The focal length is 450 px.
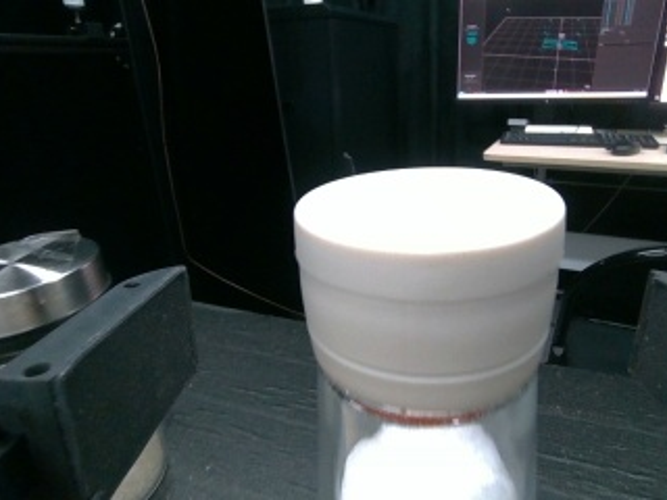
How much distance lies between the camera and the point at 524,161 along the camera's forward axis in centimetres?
135.5

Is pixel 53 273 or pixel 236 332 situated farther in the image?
pixel 236 332

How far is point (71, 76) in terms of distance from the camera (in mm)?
1165

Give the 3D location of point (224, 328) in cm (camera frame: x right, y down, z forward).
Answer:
(-7.3, 5.3, 31.4)

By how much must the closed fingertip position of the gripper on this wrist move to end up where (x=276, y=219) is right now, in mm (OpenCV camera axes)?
(-171, -89, 1141)

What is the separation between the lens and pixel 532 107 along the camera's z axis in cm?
170.0

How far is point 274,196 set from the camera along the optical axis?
4.012 ft

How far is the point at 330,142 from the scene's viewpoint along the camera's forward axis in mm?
1613

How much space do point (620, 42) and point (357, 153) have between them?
987 mm

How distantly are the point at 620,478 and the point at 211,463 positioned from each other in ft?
0.56

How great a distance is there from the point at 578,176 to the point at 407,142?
0.77 meters

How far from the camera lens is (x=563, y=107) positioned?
1.64 metres

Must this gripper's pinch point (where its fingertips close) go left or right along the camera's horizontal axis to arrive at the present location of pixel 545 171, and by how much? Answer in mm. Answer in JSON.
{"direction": "right", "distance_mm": 790}

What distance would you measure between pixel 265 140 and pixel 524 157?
2.567 feet

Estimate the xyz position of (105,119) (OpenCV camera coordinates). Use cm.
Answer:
(-60.0, -34.5, 124.7)

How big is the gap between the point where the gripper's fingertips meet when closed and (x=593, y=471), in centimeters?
14.0

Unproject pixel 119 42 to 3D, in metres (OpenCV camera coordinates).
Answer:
(-0.564, -0.551, 1.247)

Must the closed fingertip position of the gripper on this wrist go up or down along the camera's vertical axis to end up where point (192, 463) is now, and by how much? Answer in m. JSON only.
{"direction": "down", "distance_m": 0.088}

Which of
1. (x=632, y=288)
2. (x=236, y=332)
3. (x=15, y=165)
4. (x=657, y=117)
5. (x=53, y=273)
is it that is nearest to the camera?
(x=53, y=273)

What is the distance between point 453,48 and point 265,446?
1.81 m

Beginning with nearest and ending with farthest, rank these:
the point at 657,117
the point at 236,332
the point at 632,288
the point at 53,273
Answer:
the point at 53,273 < the point at 236,332 < the point at 632,288 < the point at 657,117

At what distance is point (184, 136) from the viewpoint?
4.366 ft

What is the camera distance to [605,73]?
1.51m

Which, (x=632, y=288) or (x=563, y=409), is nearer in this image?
(x=563, y=409)

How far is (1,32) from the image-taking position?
1054 millimetres

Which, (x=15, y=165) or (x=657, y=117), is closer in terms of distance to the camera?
(x=15, y=165)

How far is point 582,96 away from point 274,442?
1.76m
